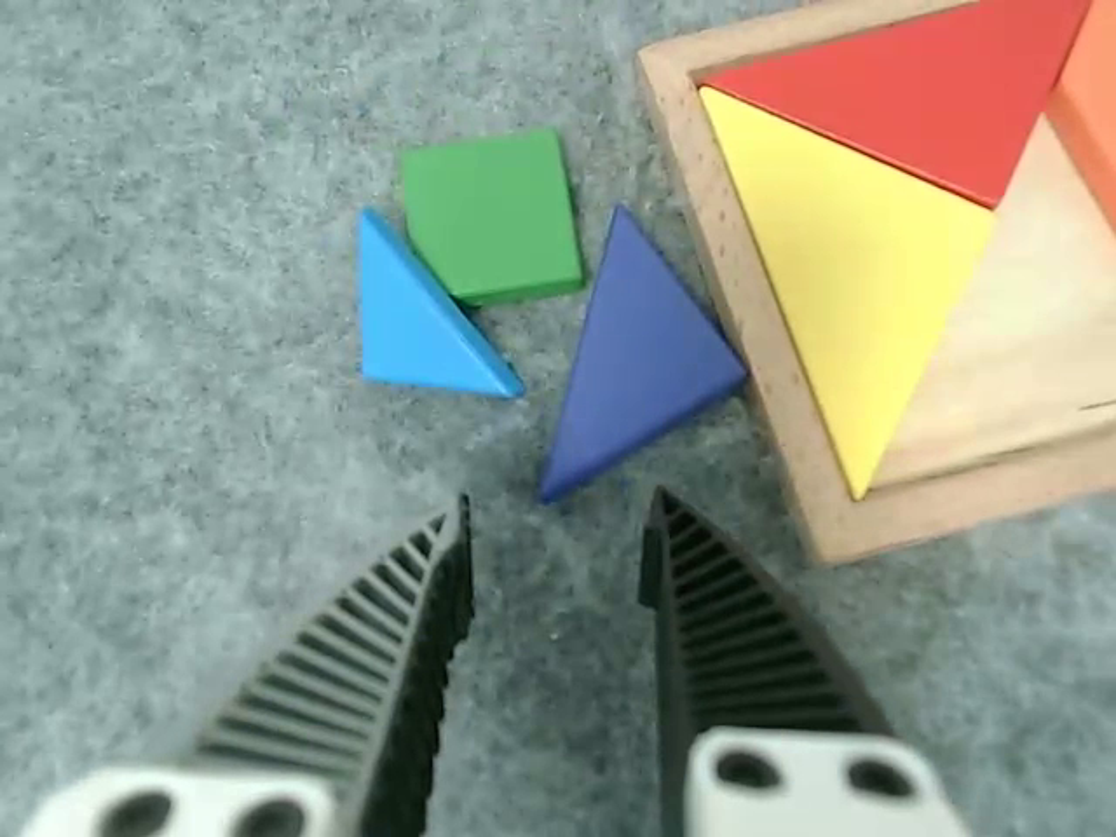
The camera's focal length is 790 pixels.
> Please provide the camera-relative position of the green square as an (x, y, z) triple in mm, using the convention x right, y down, z forward.
(-14, -46, 170)
